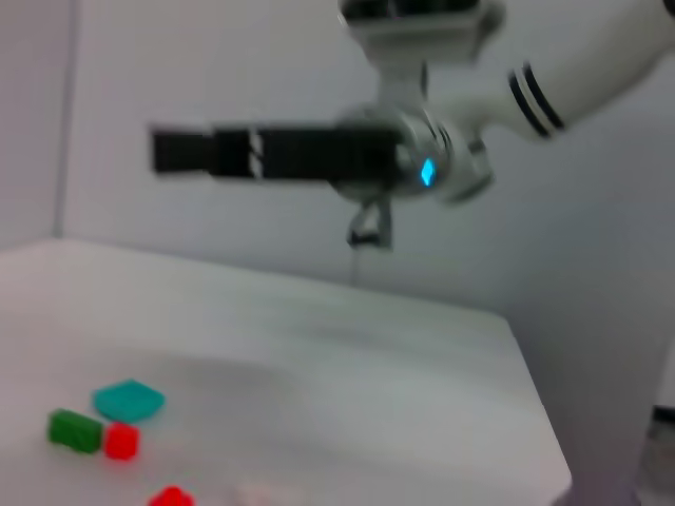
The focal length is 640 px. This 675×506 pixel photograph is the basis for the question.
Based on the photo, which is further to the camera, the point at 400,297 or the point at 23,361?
the point at 400,297

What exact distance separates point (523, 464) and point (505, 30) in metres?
0.536

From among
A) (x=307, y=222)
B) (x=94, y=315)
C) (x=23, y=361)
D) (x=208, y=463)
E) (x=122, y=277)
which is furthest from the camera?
(x=307, y=222)

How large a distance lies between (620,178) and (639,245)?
0.085 meters

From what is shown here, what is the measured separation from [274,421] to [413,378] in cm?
15.3

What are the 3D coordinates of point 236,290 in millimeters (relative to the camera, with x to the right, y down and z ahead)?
(-105, 37, 717)

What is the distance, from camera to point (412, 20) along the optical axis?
347 millimetres

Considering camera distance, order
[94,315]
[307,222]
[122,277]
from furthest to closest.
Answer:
[307,222]
[122,277]
[94,315]

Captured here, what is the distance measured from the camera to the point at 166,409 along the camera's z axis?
42.1 cm

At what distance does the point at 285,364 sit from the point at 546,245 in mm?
419

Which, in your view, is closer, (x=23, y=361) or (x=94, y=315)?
(x=23, y=361)

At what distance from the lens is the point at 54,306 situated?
1.926 ft

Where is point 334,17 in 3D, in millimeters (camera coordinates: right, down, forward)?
(5, -290, 778)

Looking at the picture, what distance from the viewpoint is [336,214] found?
0.819m

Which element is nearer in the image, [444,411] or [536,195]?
[444,411]

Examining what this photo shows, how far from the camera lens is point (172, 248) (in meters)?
0.844

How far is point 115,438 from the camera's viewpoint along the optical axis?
0.355 m

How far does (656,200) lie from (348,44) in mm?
414

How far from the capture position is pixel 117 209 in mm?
841

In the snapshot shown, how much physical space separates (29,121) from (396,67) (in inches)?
21.50

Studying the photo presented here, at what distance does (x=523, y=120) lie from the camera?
0.475 m

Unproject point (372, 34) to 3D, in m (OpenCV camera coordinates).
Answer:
(0.023, -0.125, 0.360)

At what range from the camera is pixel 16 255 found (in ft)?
2.408
